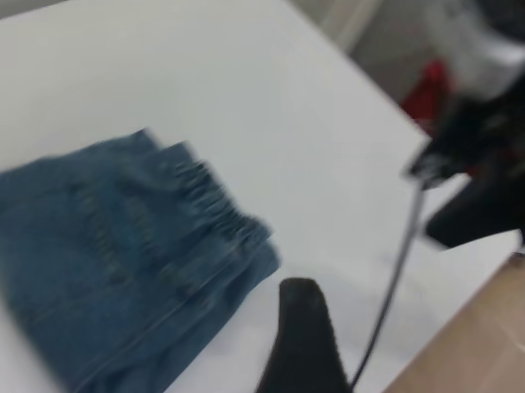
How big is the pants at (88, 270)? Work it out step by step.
Actual span ≈ 26.5 cm
Edge pixels: (15, 322), (217, 181)
Apparent span = √((217 − 15)² + (322 − 181)²) = 246 px
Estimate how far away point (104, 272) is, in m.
0.589
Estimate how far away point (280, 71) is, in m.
0.889
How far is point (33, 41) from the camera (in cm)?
76.1
